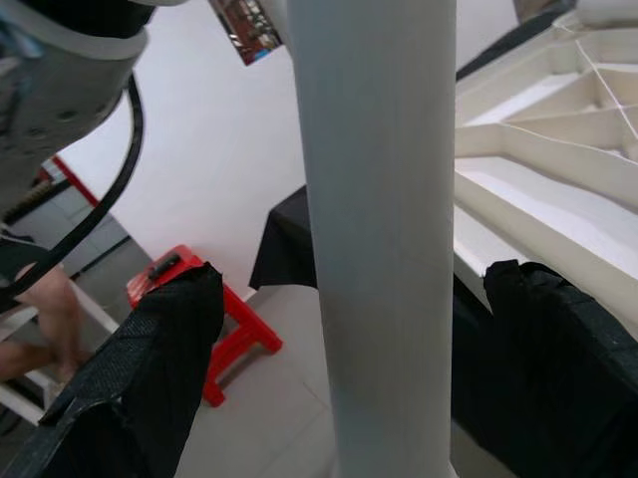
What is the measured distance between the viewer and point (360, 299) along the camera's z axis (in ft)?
0.31

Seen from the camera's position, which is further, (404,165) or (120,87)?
(120,87)

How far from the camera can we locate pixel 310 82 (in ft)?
0.27

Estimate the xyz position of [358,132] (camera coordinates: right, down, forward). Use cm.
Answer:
(0.8, -2.0, 8.1)

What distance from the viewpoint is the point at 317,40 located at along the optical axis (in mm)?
77

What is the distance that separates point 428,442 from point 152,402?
76 millimetres

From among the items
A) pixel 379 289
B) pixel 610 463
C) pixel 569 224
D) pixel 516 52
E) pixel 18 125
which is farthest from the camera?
pixel 516 52

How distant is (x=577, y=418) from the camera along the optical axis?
6.9 cm

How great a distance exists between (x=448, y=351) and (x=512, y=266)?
29 mm

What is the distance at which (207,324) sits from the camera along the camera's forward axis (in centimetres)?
9.4

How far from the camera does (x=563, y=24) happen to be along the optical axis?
48.2 centimetres

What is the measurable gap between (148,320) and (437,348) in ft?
0.22

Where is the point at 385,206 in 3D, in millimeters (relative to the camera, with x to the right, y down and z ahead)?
(14, -6, 86)

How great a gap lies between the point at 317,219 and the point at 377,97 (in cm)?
3.0

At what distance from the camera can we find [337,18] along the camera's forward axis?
0.07 meters

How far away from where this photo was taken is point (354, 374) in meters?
0.10

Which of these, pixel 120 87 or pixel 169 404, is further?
pixel 120 87

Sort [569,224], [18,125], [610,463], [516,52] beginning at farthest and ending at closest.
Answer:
[516,52]
[569,224]
[18,125]
[610,463]

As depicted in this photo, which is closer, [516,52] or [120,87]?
[120,87]

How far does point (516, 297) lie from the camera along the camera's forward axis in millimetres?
89

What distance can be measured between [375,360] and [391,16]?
7.5 centimetres

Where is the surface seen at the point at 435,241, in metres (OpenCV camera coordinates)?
(0.027, 0.001, 0.093)
